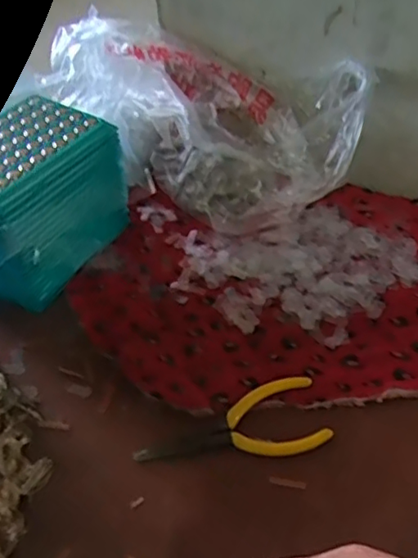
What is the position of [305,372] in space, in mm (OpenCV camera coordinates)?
(66, 64, 402)

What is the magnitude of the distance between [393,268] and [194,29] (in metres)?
0.280

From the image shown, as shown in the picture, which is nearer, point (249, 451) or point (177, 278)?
point (249, 451)

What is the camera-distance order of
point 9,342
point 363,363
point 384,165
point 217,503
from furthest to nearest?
point 384,165
point 9,342
point 363,363
point 217,503

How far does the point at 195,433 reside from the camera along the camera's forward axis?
1.247ft

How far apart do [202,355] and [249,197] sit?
0.556ft

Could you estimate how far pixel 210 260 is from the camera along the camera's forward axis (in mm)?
499

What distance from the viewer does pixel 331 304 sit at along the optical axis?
1.482 feet

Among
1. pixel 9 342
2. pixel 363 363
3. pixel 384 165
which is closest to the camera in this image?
pixel 363 363

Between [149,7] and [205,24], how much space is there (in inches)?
2.19

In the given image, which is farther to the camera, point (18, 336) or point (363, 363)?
point (18, 336)

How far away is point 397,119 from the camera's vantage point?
1.683ft

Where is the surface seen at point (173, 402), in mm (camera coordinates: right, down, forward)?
(-24, 83, 395)

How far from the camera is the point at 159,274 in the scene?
0.494m

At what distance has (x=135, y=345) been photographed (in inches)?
17.08

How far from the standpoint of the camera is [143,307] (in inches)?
18.27

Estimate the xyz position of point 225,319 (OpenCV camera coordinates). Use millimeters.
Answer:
(12, 31, 449)

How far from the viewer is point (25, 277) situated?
1.506 ft

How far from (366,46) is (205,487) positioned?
36.2 cm

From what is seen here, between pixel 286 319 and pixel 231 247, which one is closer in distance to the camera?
pixel 286 319

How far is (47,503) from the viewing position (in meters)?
0.364

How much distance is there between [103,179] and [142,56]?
12.7cm

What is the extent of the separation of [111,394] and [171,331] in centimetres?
6.4
